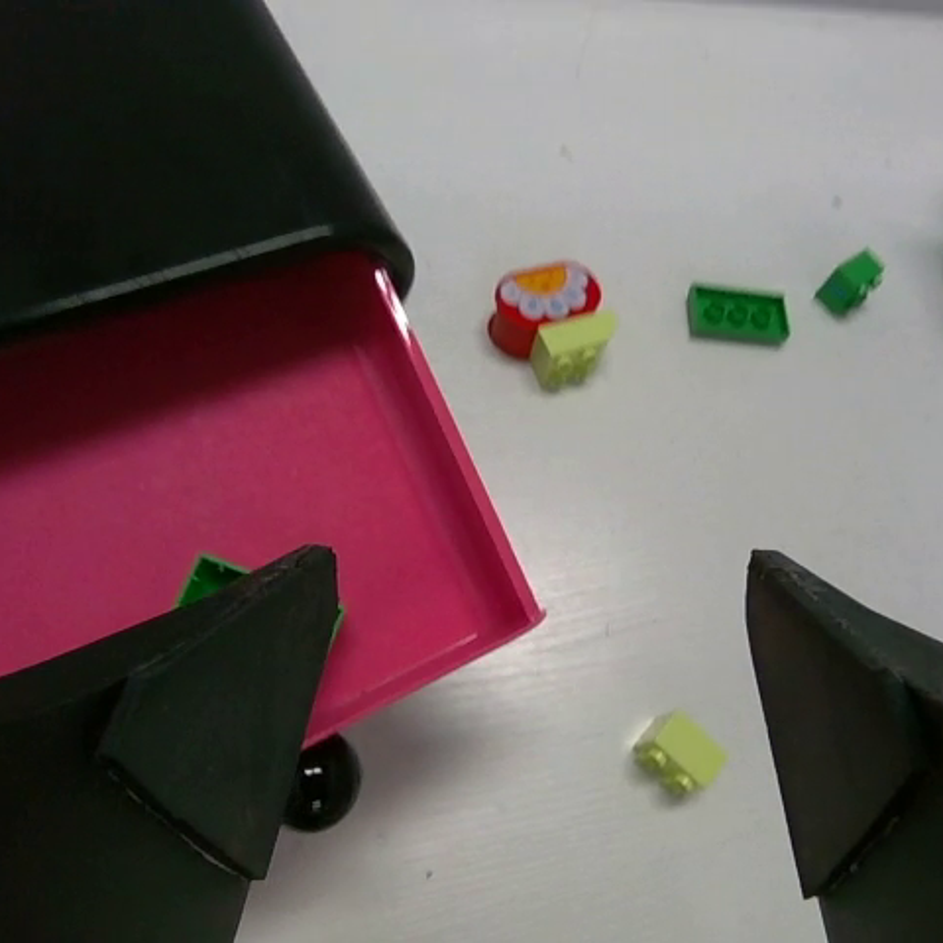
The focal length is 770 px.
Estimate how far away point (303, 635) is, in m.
0.133
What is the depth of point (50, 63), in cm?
23.9
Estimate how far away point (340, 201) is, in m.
0.248
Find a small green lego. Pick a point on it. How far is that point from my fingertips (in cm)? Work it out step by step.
Where the fingertips would meet: pixel (536, 566), depth ≈ 14.9 cm
Small green lego: pixel (672, 751), depth ≈ 34.9 cm
Forward = object depth - fingertip depth = 34.9 - 14.9 = 20.0 cm
Right of the fingertips ≈ 5.4 cm
Down from the fingertips ≈ 10.7 cm
Distance = √(forward² + right² + down²) = √(20.0² + 5.4² + 10.7²) = 23.3 cm
